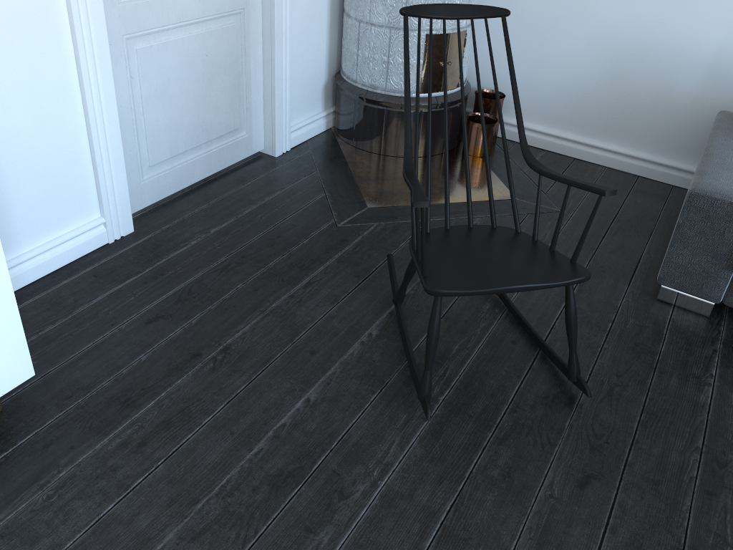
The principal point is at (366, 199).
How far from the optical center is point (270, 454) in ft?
5.58

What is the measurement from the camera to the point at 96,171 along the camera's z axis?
2369 mm

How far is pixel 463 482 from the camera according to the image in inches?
65.4

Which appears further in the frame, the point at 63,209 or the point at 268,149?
the point at 268,149

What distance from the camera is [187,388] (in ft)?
6.18

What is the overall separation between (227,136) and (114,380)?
4.76 ft

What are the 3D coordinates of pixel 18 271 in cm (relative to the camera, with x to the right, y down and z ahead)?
(-122, 25, 221)

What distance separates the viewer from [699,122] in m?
3.16

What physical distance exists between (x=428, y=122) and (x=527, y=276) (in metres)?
0.62

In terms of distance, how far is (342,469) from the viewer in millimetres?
1672

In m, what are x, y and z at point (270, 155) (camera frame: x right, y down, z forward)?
(-0.50, -0.23, 3.33)

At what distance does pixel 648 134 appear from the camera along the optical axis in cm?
331

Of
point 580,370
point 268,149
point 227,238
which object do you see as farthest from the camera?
point 268,149

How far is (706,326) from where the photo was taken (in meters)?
2.30

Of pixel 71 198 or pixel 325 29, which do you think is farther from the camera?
pixel 325 29

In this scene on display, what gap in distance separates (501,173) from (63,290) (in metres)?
2.13

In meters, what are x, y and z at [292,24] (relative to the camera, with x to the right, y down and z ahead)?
(-0.37, -0.87, 3.13)

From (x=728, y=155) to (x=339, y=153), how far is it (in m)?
1.82

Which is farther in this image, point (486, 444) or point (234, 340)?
point (234, 340)

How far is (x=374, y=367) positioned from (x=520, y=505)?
0.60 m

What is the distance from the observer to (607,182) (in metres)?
3.31

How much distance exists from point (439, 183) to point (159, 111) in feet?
4.49

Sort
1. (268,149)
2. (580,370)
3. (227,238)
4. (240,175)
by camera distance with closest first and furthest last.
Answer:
(580,370), (227,238), (240,175), (268,149)
